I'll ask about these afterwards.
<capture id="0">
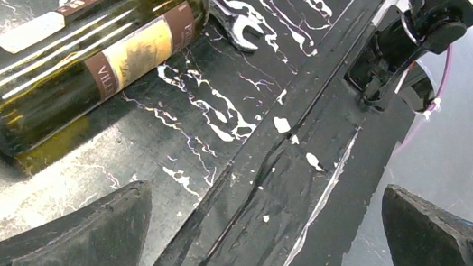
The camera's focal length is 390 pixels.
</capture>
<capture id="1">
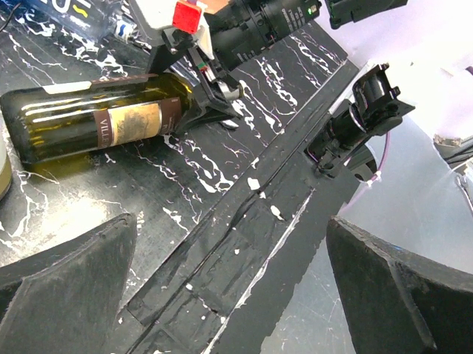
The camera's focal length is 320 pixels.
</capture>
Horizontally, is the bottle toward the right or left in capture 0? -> Left
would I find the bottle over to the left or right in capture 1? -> Left
